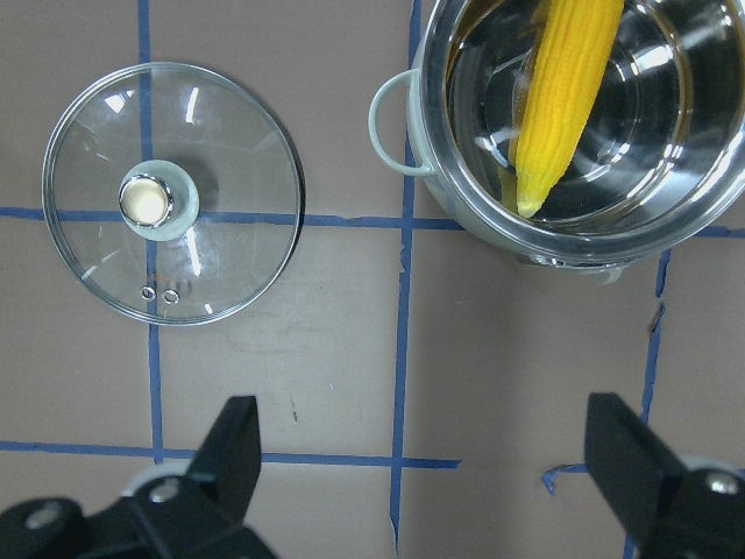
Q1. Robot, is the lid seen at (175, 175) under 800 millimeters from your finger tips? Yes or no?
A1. Yes.

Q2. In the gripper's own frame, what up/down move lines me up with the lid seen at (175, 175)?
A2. Up by 61 millimeters.

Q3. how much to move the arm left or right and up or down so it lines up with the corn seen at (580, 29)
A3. Right by 125 millimeters; up by 165 millimeters.

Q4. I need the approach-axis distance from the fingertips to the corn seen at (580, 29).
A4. 274 millimeters.

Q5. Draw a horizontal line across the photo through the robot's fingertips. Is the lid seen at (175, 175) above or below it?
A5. Above.

